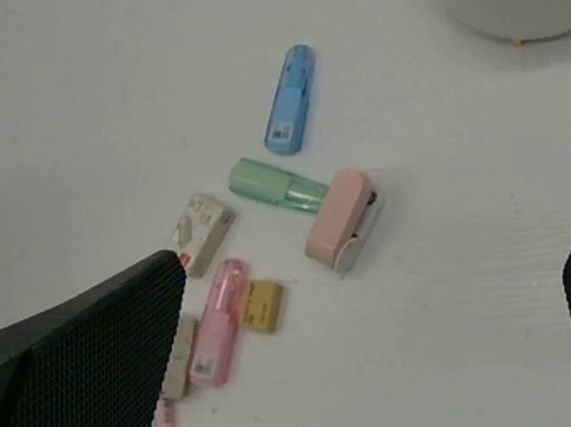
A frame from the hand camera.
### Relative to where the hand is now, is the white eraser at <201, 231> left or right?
left

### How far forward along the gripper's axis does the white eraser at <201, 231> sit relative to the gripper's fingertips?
181 millimeters

